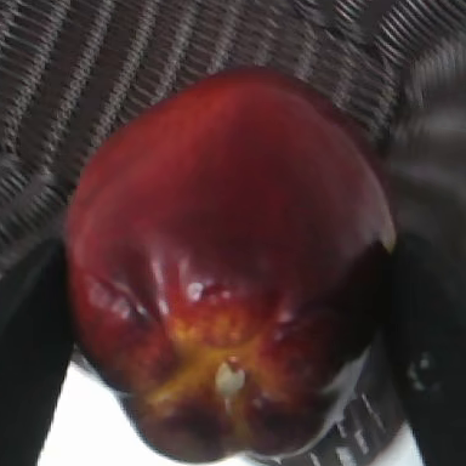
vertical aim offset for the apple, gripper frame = 0.024 meters up.
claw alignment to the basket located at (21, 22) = 0.106 meters to the left and 0.011 meters up.
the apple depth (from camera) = 0.095 meters.
